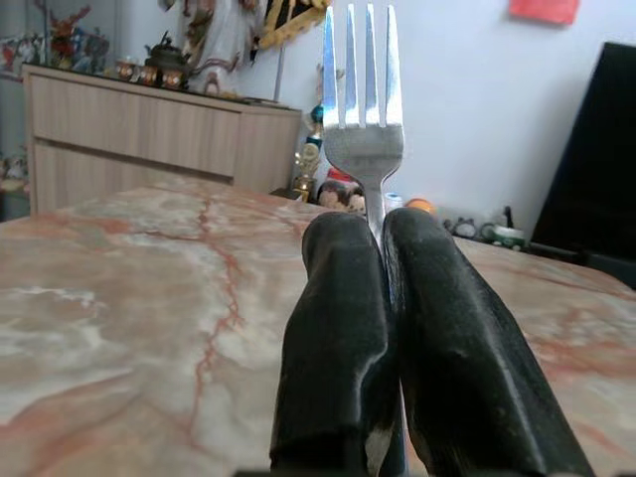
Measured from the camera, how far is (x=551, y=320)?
468 millimetres

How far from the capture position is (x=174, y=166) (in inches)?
37.40

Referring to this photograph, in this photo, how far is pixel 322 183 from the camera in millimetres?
1474

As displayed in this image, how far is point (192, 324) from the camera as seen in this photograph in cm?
33.0

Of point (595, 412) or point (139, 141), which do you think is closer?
point (595, 412)

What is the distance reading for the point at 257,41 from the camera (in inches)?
52.98

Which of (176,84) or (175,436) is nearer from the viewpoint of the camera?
(175,436)

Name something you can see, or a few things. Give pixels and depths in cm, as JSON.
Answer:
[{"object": "fork", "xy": [365, 149], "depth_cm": 11.3}]

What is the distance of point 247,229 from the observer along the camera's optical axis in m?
0.58

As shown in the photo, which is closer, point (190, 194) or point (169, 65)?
point (190, 194)

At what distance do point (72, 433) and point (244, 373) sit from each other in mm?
109

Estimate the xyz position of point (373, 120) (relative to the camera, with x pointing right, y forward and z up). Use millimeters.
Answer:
(17, 115, 32)

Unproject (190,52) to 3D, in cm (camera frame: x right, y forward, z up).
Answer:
(-36.6, 116.1, 52.5)

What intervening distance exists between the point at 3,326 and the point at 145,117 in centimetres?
74.4

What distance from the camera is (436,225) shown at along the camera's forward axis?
0.08 meters

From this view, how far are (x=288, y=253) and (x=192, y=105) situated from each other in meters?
0.55

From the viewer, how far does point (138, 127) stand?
93.6 centimetres

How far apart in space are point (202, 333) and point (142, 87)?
77.7 centimetres
